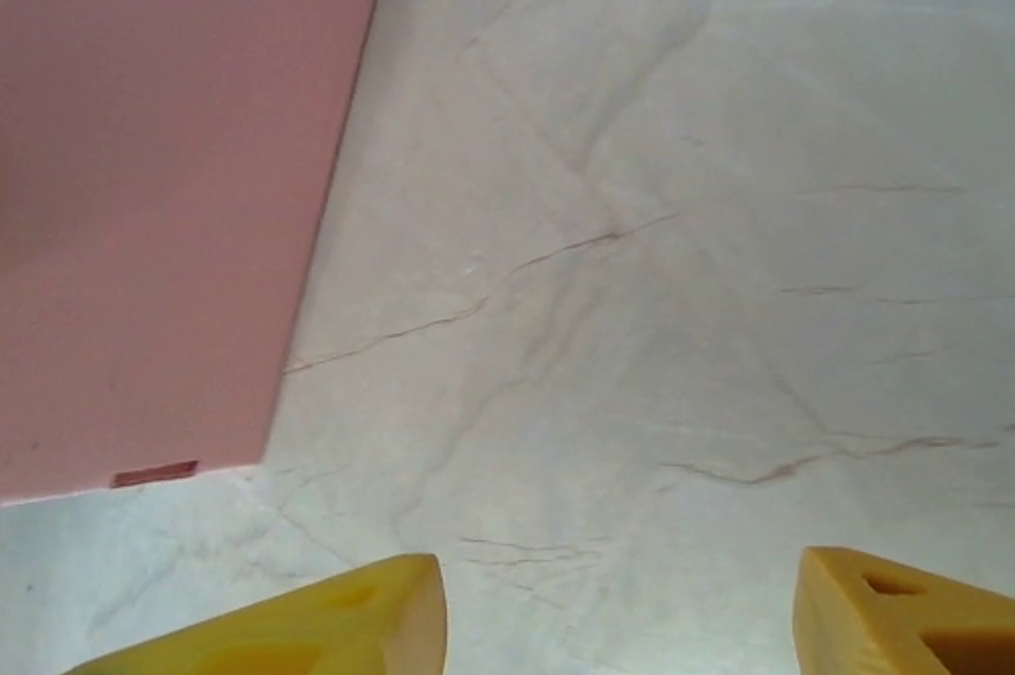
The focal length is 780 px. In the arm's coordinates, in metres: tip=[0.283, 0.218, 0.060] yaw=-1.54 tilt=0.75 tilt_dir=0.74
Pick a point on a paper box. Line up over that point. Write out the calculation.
Paper box: at (140, 141)
Going straight down, the gripper lands at: (764, 522)
Error right in the picture ≈ -0.112 m
Error up in the picture ≈ 0.073 m
Picture right, in the arm's axes = (cos(yaw), sin(yaw)) = (cos(-1.54), sin(-1.54)) = (0.031, -1.000)
Picture up, in the arm's axes = (-sin(yaw), cos(yaw)) = (1.000, 0.031)
Move = error right × picture right + error up × picture up = -0.112 × (0.031, -1.000) + 0.073 × (1.000, 0.031) = (0.070, 0.114) m
Target = tip + move = (0.283, 0.218) + (0.070, 0.114) = (0.353, 0.332) m
Distance to move = √(0.070² + 0.114²) = 0.134 m
Already lined up (within 0.02 m)? 0.134 ≥ 0.02, so no
